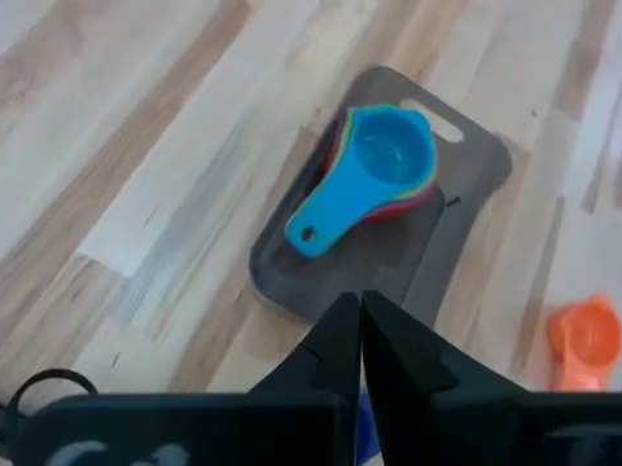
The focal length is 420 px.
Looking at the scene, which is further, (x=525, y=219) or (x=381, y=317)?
(x=525, y=219)

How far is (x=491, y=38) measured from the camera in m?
0.46

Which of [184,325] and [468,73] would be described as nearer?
[184,325]

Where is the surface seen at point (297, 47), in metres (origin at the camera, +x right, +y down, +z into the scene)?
(-0.013, -0.175, 0.396)

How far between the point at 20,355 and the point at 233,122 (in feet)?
0.76

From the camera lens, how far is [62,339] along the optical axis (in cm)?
28.8

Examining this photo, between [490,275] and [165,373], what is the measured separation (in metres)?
0.29

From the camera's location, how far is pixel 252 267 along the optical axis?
1.091 ft

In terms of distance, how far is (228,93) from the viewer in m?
0.37

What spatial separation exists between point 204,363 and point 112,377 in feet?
0.20

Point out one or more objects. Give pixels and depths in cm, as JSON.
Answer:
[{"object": "orange cup", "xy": [586, 339], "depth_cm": 37.2}, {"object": "dark grey basket", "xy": [471, 181], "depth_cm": 40.5}]

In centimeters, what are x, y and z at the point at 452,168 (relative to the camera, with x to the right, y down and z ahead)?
(13.7, -6.2, 40.4)

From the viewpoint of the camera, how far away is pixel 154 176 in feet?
1.09

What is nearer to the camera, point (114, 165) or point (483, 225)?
point (114, 165)

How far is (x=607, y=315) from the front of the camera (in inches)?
14.37

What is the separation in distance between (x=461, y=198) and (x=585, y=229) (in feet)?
0.47

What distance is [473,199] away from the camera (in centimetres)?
40.0

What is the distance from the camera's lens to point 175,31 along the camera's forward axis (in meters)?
0.37
